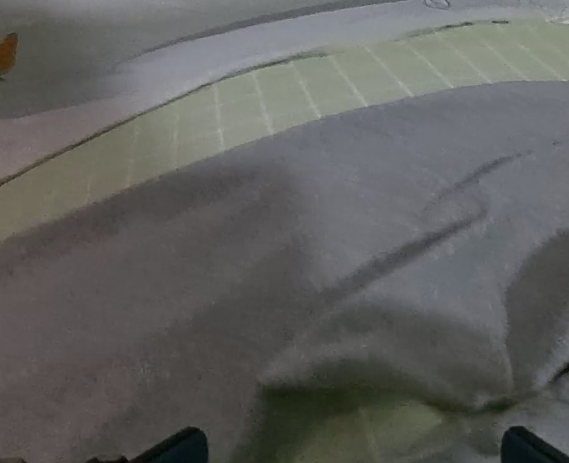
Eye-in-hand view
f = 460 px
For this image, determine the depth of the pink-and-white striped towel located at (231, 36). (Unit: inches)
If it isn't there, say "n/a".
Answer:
n/a
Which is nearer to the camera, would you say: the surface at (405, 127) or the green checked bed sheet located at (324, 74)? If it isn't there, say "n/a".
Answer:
The surface at (405, 127)
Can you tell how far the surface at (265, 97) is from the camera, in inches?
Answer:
14.6 in
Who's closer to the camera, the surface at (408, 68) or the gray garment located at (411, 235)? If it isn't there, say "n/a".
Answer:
The gray garment located at (411, 235)
